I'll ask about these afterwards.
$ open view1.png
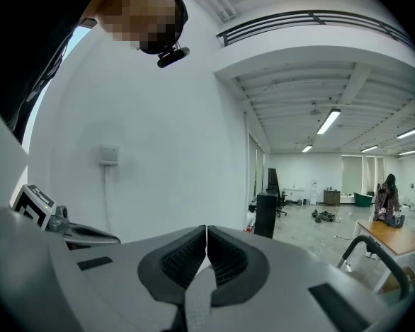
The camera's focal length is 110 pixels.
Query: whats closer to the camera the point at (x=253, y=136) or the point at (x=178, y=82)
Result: The point at (x=178, y=82).
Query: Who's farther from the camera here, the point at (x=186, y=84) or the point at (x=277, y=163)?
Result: The point at (x=277, y=163).
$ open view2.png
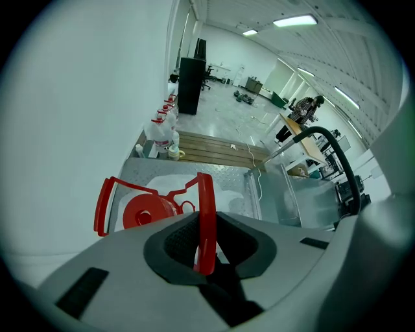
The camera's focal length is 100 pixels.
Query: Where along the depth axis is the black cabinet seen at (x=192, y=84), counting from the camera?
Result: 1401 millimetres.
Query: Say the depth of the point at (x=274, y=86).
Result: 4073 millimetres.
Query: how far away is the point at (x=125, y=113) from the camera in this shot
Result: 541 millimetres.
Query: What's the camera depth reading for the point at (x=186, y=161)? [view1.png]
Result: 756 millimetres.
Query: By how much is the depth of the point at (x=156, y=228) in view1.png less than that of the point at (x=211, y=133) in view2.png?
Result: 1194 millimetres.
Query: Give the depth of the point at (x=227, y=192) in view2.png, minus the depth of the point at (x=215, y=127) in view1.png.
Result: -368 millimetres.
